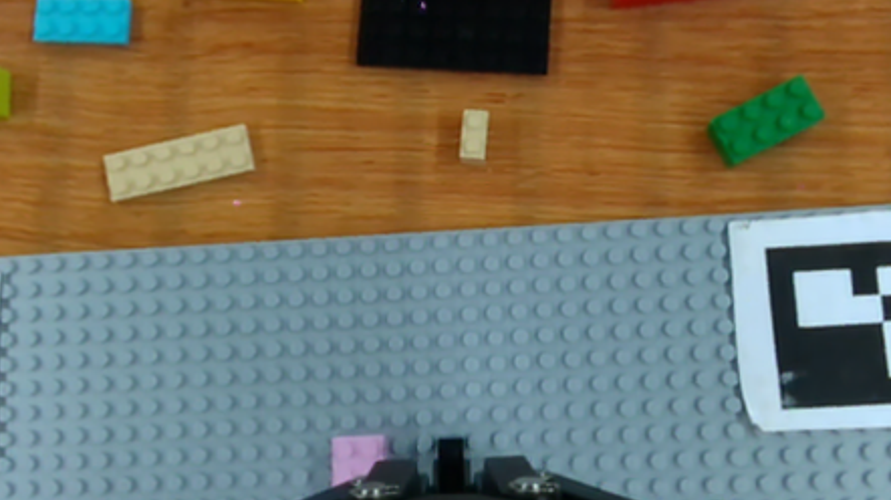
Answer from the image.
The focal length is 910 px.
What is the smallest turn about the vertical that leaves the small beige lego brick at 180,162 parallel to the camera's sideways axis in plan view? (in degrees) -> 12°.
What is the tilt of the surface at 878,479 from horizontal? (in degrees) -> 1°.
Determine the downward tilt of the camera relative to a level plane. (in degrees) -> 81°.
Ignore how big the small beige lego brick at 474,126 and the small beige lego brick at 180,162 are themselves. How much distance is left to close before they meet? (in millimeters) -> 69 mm.
